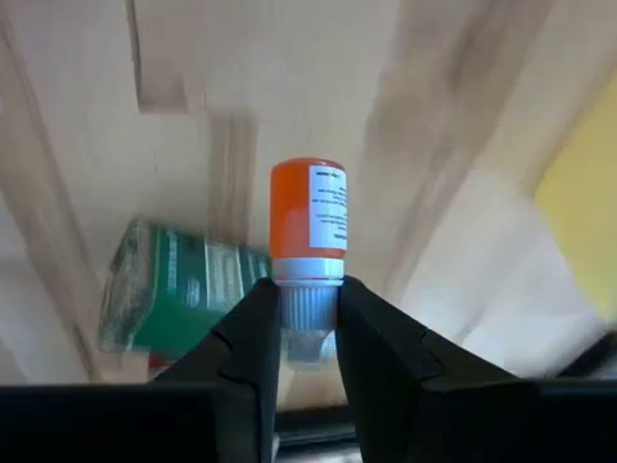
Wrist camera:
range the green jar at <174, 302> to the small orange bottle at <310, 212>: 85mm
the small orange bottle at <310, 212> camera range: 97mm
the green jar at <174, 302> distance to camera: 157mm
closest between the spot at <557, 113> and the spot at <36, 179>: the spot at <36, 179>
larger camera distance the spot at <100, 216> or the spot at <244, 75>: the spot at <100, 216>
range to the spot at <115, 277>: 180mm
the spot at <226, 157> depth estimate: 165mm
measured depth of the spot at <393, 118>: 171mm
